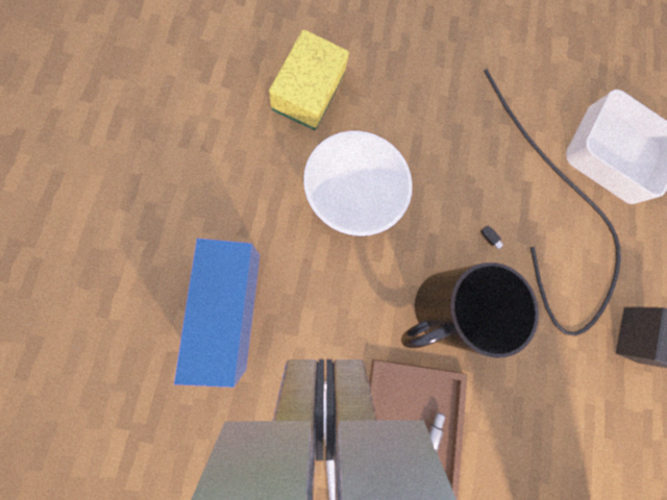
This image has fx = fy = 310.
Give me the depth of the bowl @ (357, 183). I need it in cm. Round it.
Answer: roughly 35 centimeters
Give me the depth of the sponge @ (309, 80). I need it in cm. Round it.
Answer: roughly 33 centimeters
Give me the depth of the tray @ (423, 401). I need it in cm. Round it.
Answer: roughly 32 centimeters
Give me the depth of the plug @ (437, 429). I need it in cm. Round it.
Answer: roughly 30 centimeters
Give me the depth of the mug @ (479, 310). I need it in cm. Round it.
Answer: roughly 34 centimeters
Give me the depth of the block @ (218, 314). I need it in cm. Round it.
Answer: roughly 25 centimeters
